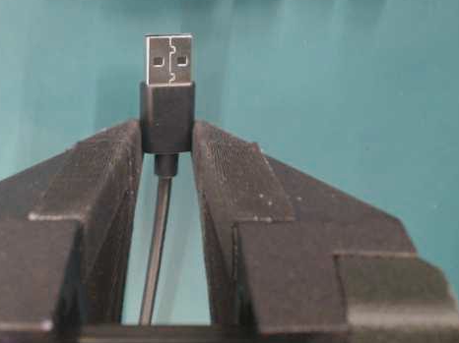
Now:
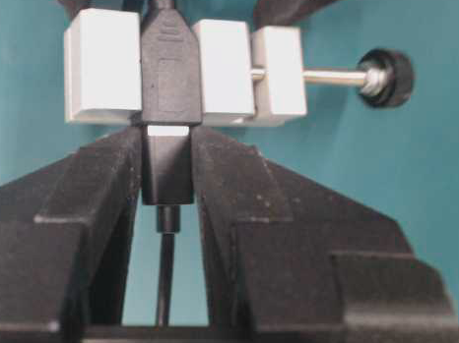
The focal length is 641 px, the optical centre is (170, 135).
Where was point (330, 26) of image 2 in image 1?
out of view
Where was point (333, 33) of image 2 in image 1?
out of view
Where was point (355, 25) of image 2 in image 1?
out of view
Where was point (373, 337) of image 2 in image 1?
on the gripper
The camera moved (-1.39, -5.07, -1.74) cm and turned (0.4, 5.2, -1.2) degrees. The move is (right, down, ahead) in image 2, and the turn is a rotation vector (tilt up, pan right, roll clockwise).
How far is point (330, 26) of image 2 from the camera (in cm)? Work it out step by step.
Same point in image 1: out of view, so can't triangulate
Depth by eye ≈ 19.0 cm
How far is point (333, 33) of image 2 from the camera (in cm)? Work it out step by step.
Same point in image 1: out of view, so can't triangulate
Depth by eye ≈ 19.0 cm
